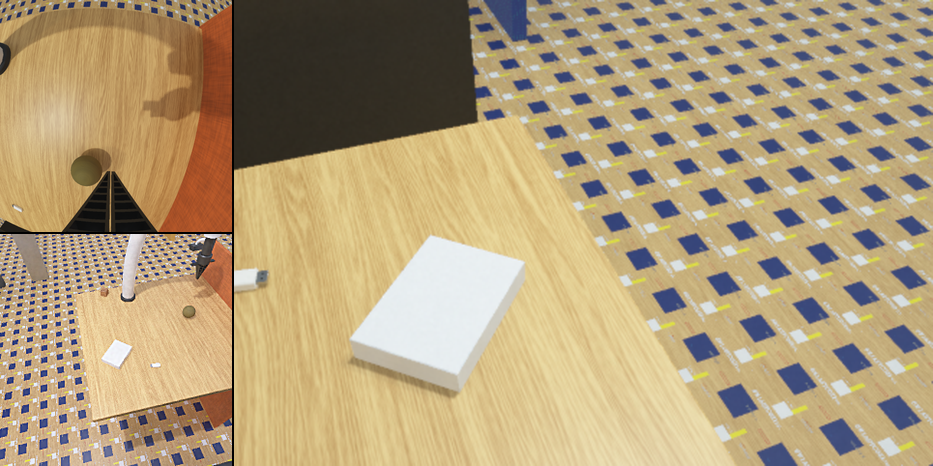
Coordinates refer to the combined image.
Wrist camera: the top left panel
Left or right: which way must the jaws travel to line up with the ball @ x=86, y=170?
Looks like left.
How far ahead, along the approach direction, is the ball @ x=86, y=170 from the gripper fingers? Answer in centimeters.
Approx. 10.7 cm.
